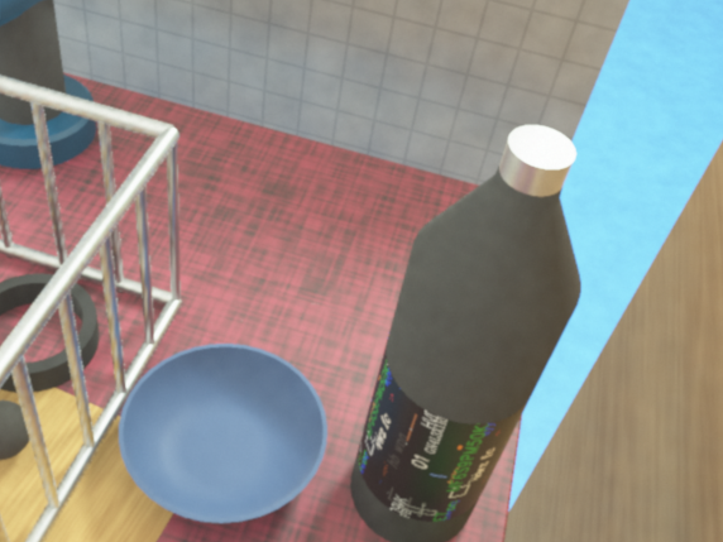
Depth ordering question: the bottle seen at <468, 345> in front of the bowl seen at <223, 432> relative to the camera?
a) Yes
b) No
a

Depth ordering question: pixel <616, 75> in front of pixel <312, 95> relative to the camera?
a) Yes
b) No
b

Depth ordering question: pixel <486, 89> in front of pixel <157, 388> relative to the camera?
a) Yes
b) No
b

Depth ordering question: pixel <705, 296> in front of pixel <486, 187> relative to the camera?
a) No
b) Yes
a

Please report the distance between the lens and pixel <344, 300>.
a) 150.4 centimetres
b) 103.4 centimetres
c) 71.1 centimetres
c

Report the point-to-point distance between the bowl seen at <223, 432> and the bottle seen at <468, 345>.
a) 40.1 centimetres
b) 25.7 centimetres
b

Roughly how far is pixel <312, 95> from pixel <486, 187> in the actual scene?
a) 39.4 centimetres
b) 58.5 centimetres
b

